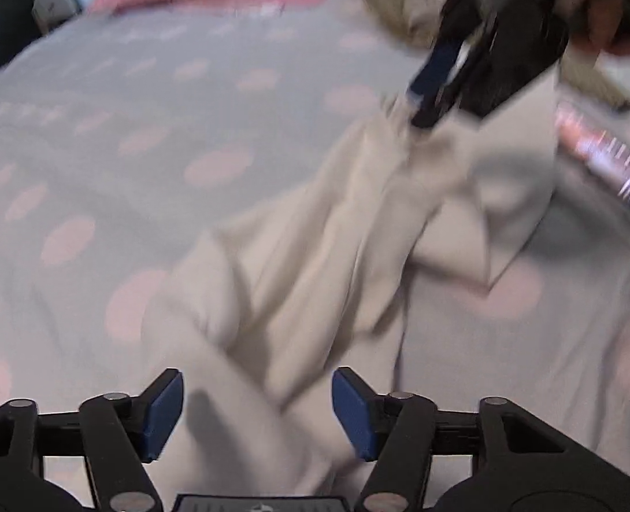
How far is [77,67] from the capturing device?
2.671 feet

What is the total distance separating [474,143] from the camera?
1.311 ft

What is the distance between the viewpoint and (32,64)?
987 mm

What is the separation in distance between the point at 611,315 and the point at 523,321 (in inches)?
2.92

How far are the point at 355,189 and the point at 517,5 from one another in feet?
0.618

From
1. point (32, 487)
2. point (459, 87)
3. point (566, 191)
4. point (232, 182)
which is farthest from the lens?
point (232, 182)

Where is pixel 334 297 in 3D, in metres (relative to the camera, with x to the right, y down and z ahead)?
(0.012, 0.026, 0.269)

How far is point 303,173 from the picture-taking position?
0.413 meters

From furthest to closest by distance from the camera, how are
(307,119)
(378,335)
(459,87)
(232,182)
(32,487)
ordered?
(307,119) → (232,182) → (378,335) → (459,87) → (32,487)

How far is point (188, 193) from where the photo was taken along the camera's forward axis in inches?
16.59

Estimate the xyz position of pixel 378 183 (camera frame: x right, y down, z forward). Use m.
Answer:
(0.050, -0.057, 0.332)

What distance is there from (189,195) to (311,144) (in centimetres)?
13.6

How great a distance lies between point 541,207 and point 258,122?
32.2cm

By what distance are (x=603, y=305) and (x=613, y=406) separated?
0.256 feet

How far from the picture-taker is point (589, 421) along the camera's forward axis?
0.722 feet

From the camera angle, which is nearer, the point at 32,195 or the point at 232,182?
the point at 232,182

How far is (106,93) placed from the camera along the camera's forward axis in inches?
25.74

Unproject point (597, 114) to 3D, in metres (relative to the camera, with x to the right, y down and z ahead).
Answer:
(0.345, -0.171, 0.420)

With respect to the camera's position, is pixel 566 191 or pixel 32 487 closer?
pixel 32 487

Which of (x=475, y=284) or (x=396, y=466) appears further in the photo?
(x=475, y=284)

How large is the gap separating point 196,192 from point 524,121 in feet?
1.173

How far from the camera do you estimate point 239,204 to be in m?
0.397

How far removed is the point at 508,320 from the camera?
27.9cm
